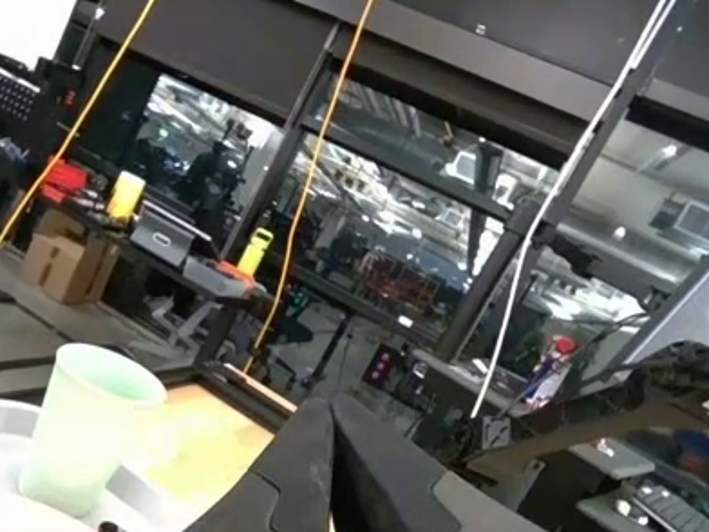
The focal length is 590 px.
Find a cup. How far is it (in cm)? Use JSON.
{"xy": [85, 380], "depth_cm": 41.8}
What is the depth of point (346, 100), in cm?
326.8
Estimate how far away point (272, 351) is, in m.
3.506
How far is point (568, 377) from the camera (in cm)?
122.1
